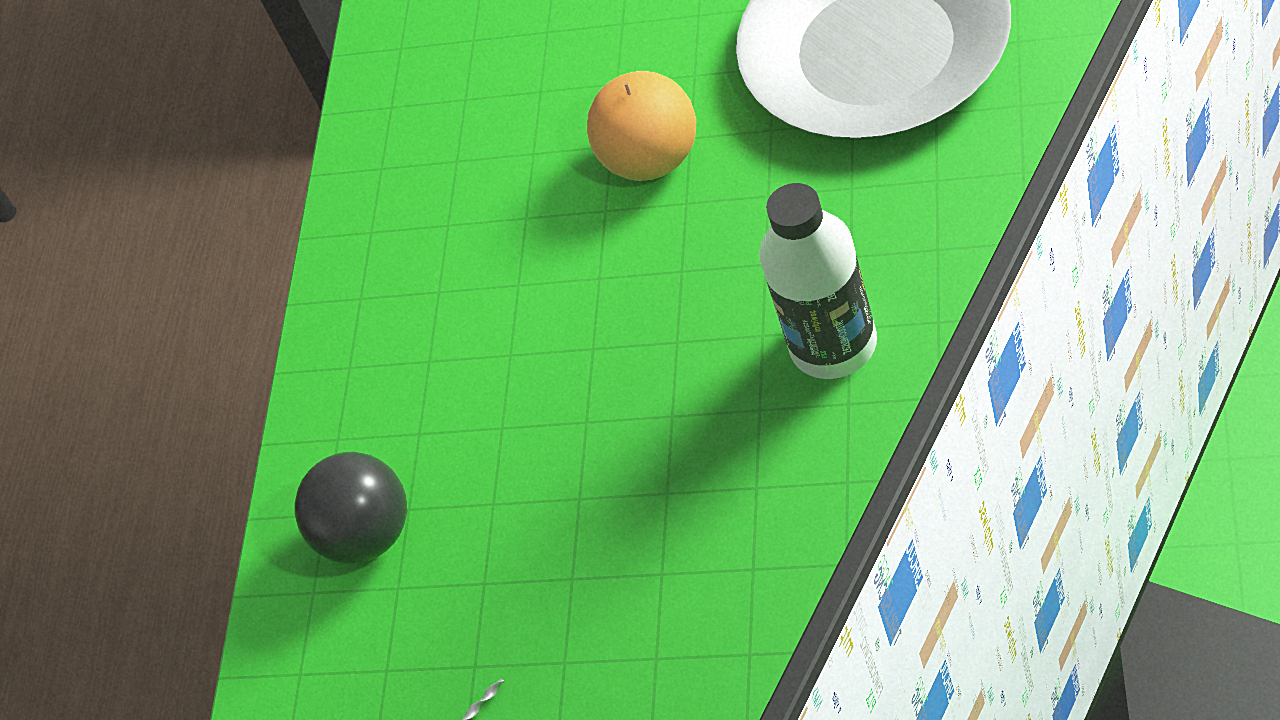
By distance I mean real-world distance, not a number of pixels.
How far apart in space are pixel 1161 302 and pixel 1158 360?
3.4cm

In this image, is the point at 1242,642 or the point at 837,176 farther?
the point at 837,176

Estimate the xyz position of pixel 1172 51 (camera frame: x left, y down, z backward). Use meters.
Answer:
(-0.199, -0.115, -0.833)

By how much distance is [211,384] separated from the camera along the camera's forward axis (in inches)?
99.87

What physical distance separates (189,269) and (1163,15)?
6.466 feet

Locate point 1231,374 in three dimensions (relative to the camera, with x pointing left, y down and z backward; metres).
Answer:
(-0.291, 0.007, -1.095)

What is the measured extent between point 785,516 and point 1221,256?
36.7cm

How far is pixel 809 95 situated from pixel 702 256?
13.5 centimetres

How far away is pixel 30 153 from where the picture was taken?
2811mm

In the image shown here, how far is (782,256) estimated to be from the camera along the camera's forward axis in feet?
4.12

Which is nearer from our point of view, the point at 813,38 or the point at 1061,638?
the point at 1061,638

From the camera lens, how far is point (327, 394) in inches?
55.90

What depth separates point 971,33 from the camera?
144.8 centimetres

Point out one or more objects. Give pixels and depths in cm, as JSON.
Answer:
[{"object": "bottle", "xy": [816, 285], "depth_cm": 125.9}]

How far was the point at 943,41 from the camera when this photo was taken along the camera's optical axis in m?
1.46

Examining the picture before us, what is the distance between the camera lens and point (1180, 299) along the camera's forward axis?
955mm

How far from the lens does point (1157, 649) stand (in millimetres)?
1184

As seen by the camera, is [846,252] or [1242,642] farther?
[846,252]
